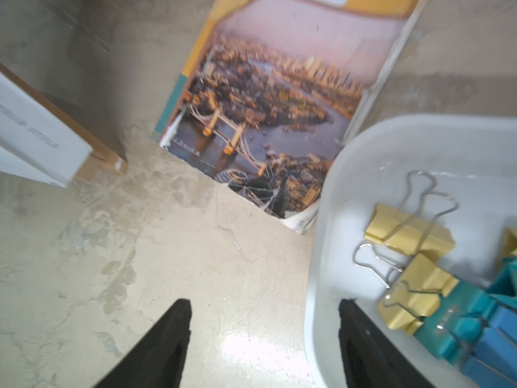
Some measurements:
Input: From the camera's view, is my hand to the right of the book near x=286, y=71? (Y/N)
Output: N.
Input: With this view, which vertical direction should the gripper go to line up with the book near x=286, y=71?
Output: Up.
